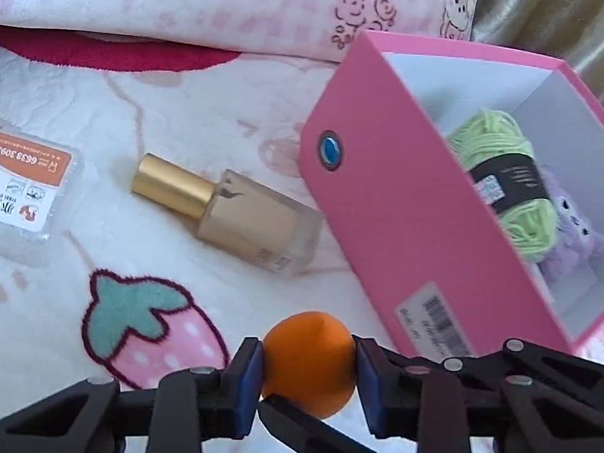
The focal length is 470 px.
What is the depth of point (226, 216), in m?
0.252
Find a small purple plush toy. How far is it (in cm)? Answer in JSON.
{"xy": [580, 241], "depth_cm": 37.2}
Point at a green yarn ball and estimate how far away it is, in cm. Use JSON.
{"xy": [486, 136], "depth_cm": 32.1}
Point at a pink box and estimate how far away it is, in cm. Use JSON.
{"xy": [437, 269], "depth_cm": 23.8}
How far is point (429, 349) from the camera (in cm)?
25.5
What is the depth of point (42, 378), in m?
0.187
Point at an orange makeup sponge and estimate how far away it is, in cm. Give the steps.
Location: (309, 353)
Endpoints: (308, 311), (308, 413)
Apparent span = 413 − 311 = 102 px
True span ≈ 3.4 cm
Depth = focal length × true span ÷ apparent span = 470 × 3.4 ÷ 102 = 15.7 cm
